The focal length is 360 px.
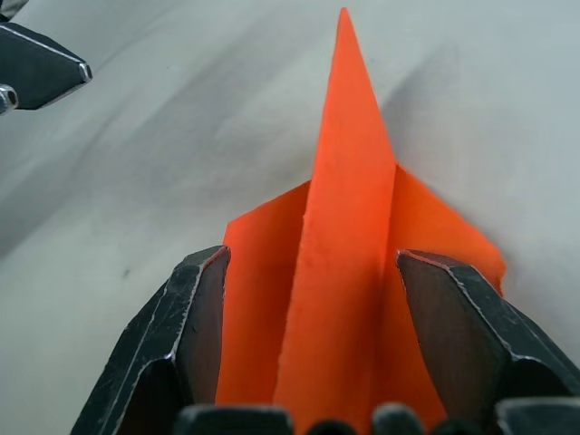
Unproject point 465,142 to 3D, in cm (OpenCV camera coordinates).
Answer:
(6.0, -2.5, 12.1)

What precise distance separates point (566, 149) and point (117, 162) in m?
0.217

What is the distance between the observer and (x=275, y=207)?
13.9cm

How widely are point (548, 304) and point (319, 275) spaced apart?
0.193ft

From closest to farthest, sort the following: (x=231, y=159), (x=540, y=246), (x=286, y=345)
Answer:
(x=286, y=345), (x=540, y=246), (x=231, y=159)

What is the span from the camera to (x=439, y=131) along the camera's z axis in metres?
0.128

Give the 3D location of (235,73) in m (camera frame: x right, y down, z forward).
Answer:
(-0.031, -0.080, 0.198)

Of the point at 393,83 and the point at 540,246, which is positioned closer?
the point at 540,246

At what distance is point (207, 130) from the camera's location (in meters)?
0.188

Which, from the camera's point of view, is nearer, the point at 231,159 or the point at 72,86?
the point at 72,86

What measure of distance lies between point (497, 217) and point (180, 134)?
16.0cm

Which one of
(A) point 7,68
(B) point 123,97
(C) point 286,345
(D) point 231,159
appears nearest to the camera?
(C) point 286,345

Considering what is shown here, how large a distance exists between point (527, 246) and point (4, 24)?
0.179 m

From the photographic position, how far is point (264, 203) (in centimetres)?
14.5

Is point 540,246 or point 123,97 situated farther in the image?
point 123,97

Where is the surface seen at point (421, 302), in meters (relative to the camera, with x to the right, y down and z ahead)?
(0.033, 0.022, 0.088)

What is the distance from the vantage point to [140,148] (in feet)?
0.684

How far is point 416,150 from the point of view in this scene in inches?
5.08

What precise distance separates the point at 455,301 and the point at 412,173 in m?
0.064

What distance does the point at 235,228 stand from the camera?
0.145 meters

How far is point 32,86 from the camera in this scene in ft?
0.416

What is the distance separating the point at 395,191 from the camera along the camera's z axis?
0.404 feet
